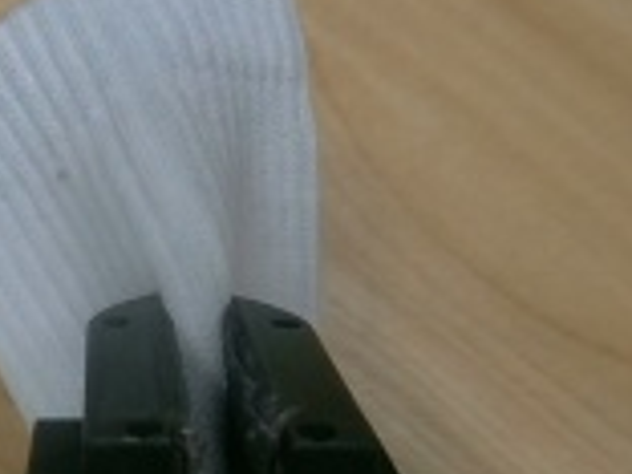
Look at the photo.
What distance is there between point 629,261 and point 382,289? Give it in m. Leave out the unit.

0.049

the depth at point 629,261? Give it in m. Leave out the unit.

0.189

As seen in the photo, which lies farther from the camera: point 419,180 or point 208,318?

point 419,180

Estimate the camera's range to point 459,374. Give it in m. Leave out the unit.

0.170

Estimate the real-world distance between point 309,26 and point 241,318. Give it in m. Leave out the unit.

0.114

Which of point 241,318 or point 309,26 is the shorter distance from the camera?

point 241,318

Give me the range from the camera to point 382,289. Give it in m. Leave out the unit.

0.175

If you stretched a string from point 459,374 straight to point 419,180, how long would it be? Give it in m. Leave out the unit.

0.041

